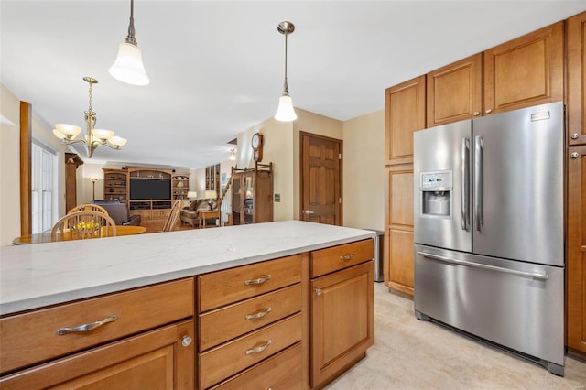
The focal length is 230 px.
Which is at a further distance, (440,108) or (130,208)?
(130,208)

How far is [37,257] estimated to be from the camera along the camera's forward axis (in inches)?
39.9

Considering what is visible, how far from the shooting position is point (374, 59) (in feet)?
7.23

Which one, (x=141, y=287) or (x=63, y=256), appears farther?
(x=63, y=256)

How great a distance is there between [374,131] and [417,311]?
243cm

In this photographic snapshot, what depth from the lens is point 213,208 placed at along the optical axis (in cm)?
812

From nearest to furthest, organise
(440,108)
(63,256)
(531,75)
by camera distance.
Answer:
(63,256) → (531,75) → (440,108)

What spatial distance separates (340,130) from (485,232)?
2669mm

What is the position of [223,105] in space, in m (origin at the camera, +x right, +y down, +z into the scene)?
(-0.98, -1.27, 3.34)

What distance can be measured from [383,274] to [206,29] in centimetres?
337

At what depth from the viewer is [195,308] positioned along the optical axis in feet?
3.01

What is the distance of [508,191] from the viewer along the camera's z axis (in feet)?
5.61

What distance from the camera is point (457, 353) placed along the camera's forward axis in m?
1.76

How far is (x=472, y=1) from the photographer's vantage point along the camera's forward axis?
1.56 metres

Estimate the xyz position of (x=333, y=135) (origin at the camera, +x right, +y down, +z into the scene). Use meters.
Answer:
(0.67, -0.98, 3.88)

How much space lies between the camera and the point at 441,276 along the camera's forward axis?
6.71 feet

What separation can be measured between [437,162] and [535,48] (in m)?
1.04

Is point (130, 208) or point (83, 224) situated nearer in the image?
point (83, 224)

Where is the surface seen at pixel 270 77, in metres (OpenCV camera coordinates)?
(-0.24, -1.27, 2.53)

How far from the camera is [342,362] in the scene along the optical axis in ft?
4.77

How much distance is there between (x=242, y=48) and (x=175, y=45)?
1.83 ft

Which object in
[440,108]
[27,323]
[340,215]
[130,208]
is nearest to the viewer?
[27,323]

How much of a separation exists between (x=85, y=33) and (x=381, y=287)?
12.7 feet
